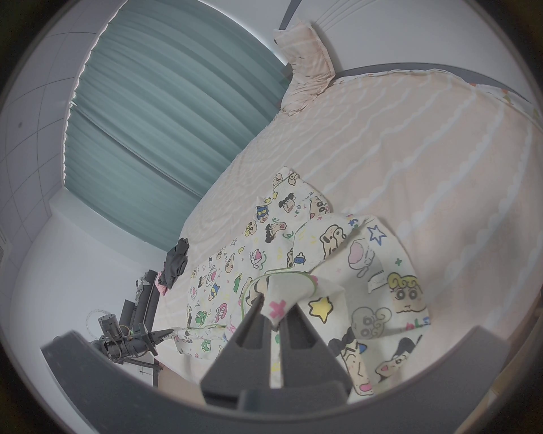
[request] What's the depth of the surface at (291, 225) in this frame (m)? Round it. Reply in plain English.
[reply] The depth at the surface at (291, 225) is 0.27 m.
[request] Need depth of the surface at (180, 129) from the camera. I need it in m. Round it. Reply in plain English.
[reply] Looking through the camera, the surface at (180, 129) is about 1.22 m away.
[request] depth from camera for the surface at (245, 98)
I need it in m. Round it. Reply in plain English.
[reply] The surface at (245, 98) is at a depth of 1.15 m.
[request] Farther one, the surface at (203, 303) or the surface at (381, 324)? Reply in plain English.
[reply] Of the surface at (203, 303) and the surface at (381, 324), the one sitting further away is the surface at (203, 303).
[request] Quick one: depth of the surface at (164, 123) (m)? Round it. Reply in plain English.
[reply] Along the camera's viewing axis, the surface at (164, 123) is 1.14 m out.
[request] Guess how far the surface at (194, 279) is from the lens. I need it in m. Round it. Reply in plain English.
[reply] The surface at (194, 279) appears at a camera distance of 0.50 m.
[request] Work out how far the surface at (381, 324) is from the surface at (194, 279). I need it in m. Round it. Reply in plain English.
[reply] The distance separating the surface at (381, 324) and the surface at (194, 279) is roughly 0.59 m.
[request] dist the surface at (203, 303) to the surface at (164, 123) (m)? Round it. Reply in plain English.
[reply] The distance from the surface at (203, 303) to the surface at (164, 123) is 1.70 m.
